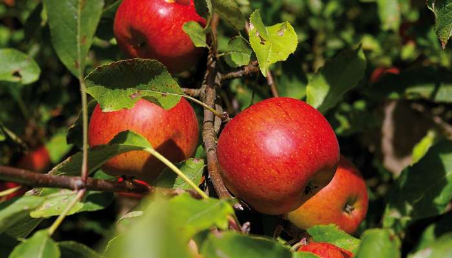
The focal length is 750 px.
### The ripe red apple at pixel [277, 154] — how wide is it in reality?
72 mm

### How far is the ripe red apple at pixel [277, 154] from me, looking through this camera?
451 mm

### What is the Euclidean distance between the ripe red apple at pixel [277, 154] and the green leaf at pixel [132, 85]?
101 mm

